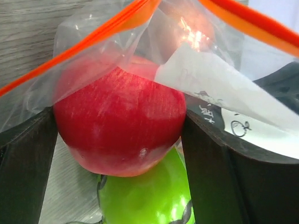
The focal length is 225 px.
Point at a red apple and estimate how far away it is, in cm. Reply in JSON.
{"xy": [119, 121], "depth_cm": 11.2}
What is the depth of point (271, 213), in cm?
6.2
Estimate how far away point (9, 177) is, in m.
0.09
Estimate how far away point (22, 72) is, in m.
0.14
